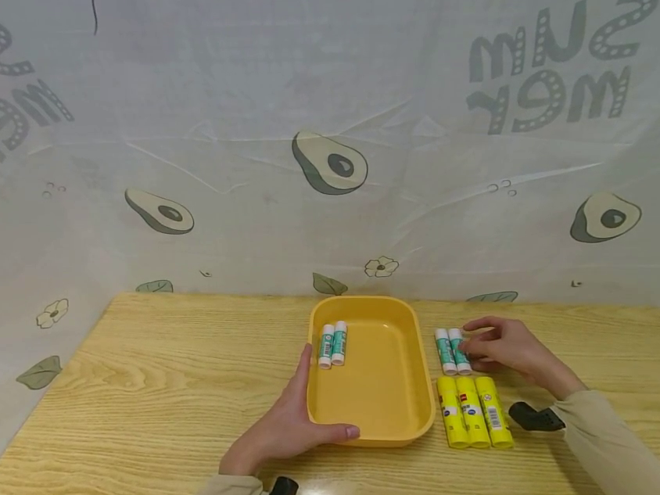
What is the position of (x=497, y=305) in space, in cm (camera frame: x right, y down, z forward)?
(28.5, 10.9, 65.2)

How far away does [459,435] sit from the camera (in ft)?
1.541

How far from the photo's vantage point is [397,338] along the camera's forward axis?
1.991ft

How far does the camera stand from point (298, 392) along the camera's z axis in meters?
0.464

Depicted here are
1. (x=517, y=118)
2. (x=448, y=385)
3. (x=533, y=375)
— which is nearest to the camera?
(x=517, y=118)

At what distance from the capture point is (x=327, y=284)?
0.649 m

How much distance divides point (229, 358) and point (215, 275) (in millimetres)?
165

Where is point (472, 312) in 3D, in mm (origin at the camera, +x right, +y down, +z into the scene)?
(236, 120, 636)

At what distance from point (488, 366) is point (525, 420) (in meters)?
0.113

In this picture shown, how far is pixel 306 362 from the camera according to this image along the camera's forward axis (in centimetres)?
49.8

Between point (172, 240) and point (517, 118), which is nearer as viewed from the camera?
point (517, 118)

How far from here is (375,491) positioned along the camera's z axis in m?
0.433

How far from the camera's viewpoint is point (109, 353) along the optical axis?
0.594m

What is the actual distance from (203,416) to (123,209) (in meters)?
0.359

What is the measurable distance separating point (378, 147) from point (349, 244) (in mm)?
177

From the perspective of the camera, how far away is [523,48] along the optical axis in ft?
1.192

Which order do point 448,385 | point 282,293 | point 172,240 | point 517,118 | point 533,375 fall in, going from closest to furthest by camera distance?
point 517,118 → point 533,375 → point 448,385 → point 172,240 → point 282,293

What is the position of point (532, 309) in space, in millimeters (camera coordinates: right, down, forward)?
(335, 116, 641)

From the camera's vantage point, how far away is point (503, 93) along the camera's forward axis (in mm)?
396

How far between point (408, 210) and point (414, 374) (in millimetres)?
262

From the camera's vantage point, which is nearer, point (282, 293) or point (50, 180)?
point (50, 180)

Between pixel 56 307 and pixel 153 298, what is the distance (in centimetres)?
16.7

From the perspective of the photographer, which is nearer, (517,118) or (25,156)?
(517,118)
